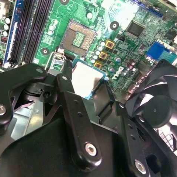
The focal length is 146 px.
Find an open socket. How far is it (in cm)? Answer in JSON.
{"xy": [80, 38], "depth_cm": 20.9}
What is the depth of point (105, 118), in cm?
12.2
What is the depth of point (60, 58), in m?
0.222
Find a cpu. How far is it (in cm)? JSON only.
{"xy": [85, 77], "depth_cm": 15.0}
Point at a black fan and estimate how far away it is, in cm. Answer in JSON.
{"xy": [163, 111], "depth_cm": 15.0}
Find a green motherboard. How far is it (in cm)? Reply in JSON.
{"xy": [129, 48], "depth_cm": 21.9}
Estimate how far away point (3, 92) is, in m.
0.074
